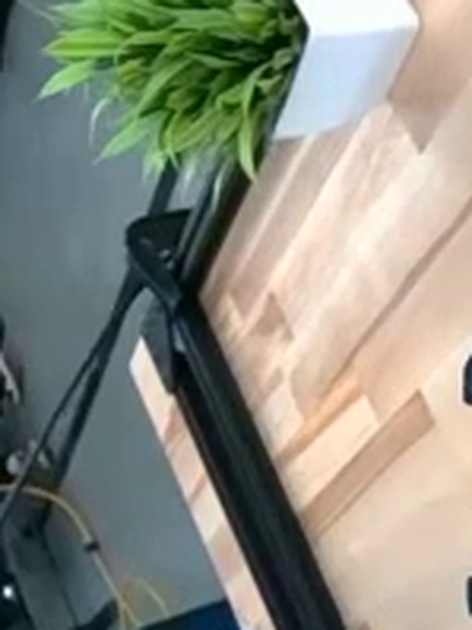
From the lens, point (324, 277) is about sixty-six centimetres away.
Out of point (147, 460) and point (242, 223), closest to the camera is point (242, 223).
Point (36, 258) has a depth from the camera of four hundred fifty-seven centimetres.
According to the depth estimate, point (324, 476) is seventy-one centimetres from the camera.
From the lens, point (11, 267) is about four hundred ninety-seven centimetres away.
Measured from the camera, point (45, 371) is four hundred ninety centimetres away.
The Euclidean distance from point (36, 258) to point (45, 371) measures fifty-nine centimetres.
